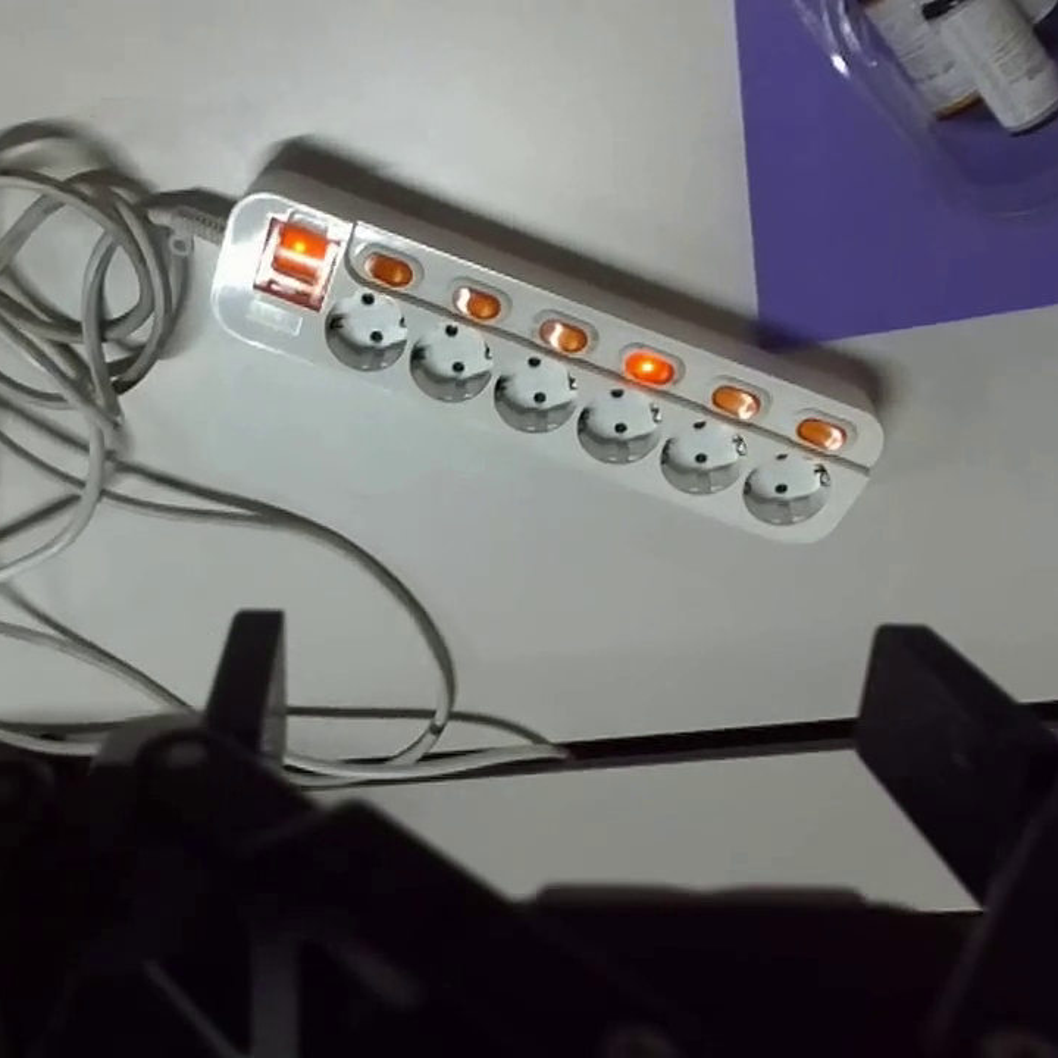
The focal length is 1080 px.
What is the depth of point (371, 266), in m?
0.48
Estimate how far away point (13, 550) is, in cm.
65.5
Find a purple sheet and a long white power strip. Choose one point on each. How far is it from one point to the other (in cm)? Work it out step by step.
Purple sheet: at (883, 259), depth ≈ 48.1 cm
Long white power strip: at (642, 398), depth ≈ 50.1 cm
Offset in the image plane ≈ 11.9 cm
Depth offset = 50.1 − 48.1 = 2.0 cm
Straight-line distance = √(offset in the image plane² + depth offset²) = √(11.9² + 2.0²) = 12.1 cm
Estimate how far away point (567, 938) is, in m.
0.08
